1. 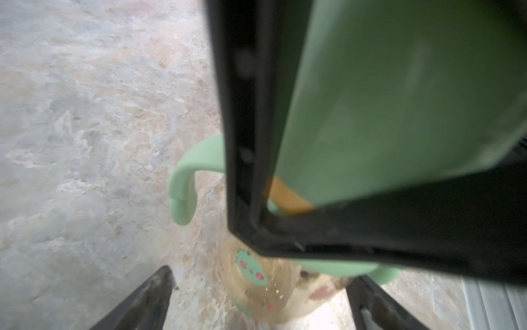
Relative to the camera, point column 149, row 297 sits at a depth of 0.07 m.
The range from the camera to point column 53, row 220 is 0.12 m.
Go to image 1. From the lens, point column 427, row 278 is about 0.16 m away.
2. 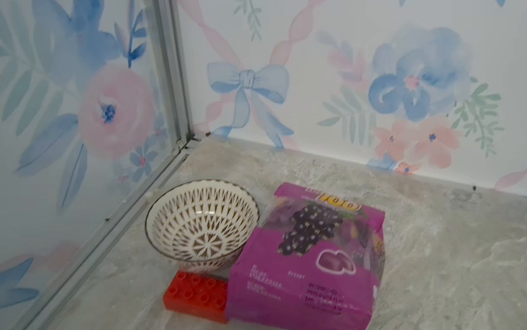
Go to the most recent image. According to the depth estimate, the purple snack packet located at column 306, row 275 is 0.25 m from the camera.
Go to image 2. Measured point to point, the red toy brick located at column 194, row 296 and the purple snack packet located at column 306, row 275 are 0.11 m apart.
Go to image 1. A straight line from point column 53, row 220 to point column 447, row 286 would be 0.32 m long.
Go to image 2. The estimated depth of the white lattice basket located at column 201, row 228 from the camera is 0.36 m.
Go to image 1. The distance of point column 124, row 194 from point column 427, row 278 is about 0.27 m.
